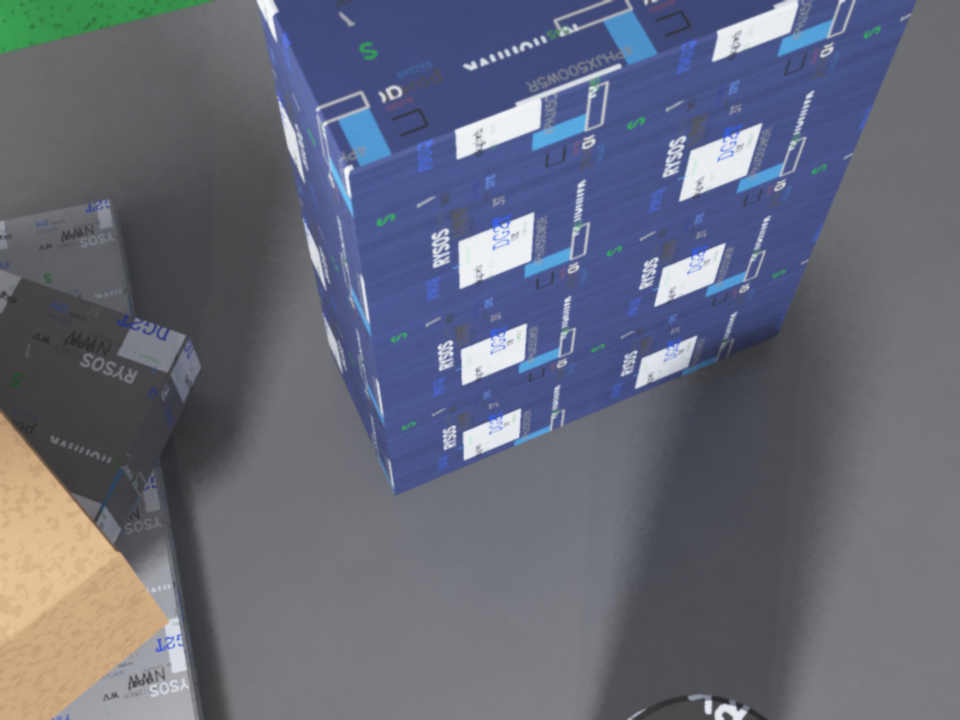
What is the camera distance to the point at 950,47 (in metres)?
0.651

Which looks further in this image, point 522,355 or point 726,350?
point 726,350

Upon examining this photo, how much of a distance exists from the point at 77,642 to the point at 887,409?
1.005 ft

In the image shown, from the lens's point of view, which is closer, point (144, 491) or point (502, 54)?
point (502, 54)

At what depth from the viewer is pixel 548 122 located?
0.380 m

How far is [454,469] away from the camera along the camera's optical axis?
57.2 centimetres

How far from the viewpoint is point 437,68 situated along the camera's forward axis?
373 mm

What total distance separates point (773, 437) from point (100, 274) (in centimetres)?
26.1

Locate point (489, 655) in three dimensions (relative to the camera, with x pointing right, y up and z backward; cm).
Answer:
(0.3, -10.4, -54.6)

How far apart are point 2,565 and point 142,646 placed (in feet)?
0.357

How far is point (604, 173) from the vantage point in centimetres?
41.6

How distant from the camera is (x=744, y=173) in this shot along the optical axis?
1.490ft

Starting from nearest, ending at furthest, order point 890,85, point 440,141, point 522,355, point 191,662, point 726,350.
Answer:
point 440,141, point 522,355, point 191,662, point 726,350, point 890,85

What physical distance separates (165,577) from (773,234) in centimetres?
23.9

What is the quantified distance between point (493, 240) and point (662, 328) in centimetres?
13.0

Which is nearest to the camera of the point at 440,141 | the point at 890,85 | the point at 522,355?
the point at 440,141

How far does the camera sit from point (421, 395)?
0.497 meters

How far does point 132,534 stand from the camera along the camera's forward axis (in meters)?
0.548

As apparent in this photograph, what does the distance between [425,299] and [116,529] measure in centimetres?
17.1

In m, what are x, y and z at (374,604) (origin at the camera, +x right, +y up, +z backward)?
(-0.038, -0.087, -0.553)

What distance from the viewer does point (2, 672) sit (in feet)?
1.434

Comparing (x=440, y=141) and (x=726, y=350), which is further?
(x=726, y=350)

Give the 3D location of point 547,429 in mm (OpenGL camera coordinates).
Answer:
(25, -26, -577)
